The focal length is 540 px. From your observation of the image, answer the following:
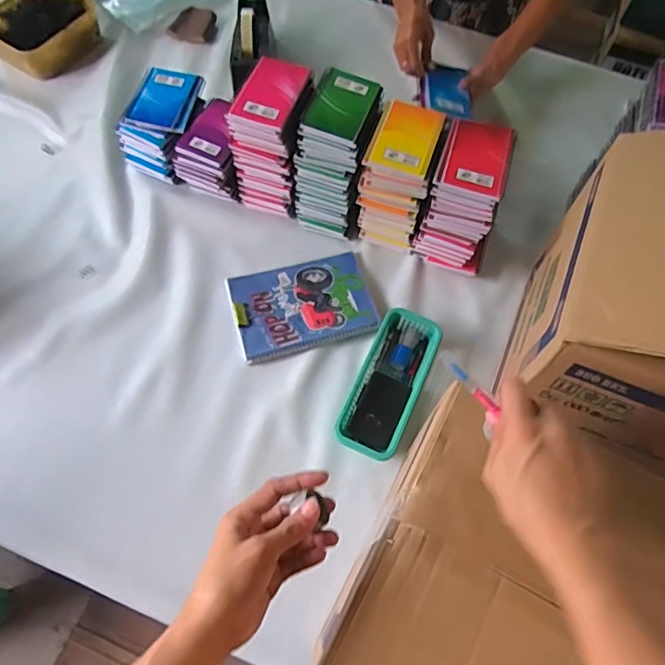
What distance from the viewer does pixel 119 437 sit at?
0.772 m

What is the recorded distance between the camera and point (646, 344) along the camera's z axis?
0.491 metres

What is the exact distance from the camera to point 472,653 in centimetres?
39.7

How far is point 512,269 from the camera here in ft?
3.064

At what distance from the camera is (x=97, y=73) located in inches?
45.23

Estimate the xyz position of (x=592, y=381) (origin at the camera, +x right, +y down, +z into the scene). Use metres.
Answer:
(0.269, 0.050, 0.555)

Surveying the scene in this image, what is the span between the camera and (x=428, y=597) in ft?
1.348

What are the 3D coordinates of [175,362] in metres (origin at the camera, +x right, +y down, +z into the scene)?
(-0.244, 0.046, 0.831)

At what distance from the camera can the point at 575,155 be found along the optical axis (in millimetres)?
1163

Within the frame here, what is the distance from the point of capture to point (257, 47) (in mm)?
1065

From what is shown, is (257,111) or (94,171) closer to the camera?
(257,111)

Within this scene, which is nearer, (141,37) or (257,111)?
(257,111)

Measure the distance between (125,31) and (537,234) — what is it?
3.334 feet

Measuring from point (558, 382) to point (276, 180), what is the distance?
557 mm

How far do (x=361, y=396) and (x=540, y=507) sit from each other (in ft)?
1.468

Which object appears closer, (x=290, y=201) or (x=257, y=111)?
(x=257, y=111)

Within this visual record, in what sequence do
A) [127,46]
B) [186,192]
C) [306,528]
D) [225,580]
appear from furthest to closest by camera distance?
[127,46]
[186,192]
[306,528]
[225,580]

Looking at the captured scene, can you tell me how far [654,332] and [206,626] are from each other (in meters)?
0.448

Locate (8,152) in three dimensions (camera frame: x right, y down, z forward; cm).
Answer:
(-63.2, -35.1, 104.2)

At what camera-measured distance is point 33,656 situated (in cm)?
153.7

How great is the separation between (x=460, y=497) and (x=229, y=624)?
0.683 feet

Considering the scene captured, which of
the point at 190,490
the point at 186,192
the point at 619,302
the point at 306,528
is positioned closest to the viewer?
the point at 306,528

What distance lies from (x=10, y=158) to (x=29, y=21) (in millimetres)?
303
